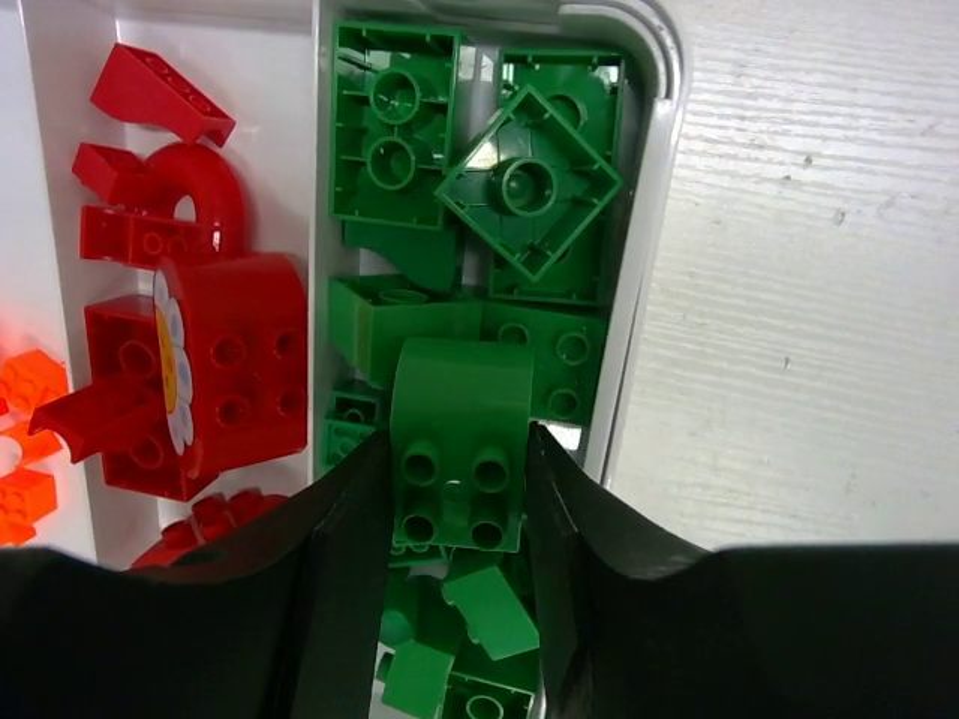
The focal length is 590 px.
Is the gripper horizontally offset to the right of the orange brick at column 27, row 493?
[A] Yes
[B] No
[A]
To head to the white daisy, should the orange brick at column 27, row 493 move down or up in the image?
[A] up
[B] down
[A]
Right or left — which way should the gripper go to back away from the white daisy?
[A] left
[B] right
[B]
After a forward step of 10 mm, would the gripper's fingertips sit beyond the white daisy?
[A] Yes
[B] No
[B]
